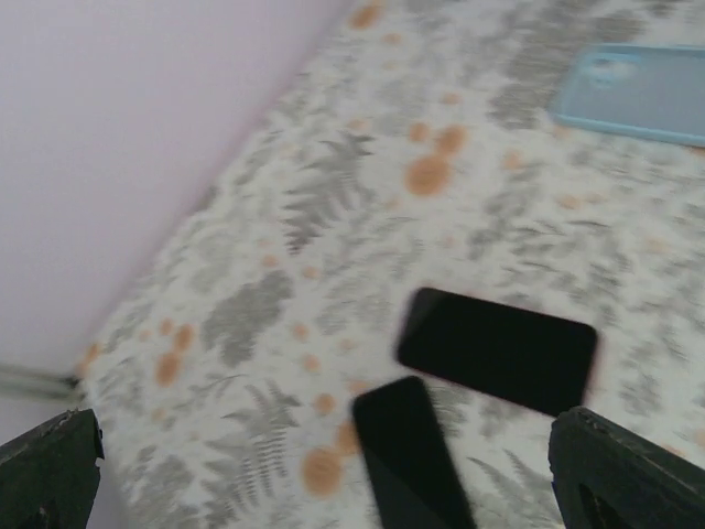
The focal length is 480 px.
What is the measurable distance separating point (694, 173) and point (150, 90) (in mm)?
516

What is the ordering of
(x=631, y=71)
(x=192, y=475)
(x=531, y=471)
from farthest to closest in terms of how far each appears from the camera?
(x=192, y=475)
(x=631, y=71)
(x=531, y=471)

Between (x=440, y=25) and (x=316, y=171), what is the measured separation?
20.9cm

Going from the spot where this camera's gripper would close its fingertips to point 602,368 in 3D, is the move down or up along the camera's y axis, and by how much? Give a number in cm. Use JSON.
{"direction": "down", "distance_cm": 3.8}

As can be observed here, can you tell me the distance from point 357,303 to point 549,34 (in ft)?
1.019

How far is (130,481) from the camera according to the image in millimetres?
510

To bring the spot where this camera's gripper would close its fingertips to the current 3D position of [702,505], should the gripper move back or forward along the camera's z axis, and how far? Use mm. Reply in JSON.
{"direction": "back", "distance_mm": 34}

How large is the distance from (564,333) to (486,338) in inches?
2.19

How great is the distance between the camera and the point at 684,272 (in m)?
0.343

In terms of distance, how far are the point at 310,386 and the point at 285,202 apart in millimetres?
215

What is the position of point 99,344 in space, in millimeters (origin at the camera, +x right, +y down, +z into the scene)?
(-344, 109, 621)

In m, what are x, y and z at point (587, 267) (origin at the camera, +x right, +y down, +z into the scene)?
(0.176, 0.002, 0.373)

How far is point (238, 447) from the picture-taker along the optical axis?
460 mm

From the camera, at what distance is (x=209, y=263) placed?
1.876 ft

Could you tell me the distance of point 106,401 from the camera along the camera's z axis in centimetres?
57.5

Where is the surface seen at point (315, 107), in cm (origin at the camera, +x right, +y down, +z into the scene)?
(-4.6, -19.2, 58.1)

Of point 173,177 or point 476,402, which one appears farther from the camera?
point 173,177

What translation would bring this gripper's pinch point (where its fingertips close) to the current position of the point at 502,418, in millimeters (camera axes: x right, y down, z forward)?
(116, 80, 267)

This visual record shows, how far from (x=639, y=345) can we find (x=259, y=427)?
0.326m

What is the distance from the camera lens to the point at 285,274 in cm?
51.0

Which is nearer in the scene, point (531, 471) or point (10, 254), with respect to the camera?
point (531, 471)

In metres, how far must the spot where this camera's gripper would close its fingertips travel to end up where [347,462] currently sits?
0.337

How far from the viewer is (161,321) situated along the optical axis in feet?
1.895

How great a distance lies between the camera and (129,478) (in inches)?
20.15

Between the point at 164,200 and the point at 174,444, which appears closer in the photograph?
the point at 174,444

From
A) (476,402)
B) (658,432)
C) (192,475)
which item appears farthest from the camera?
(192,475)

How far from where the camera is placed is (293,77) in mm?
622
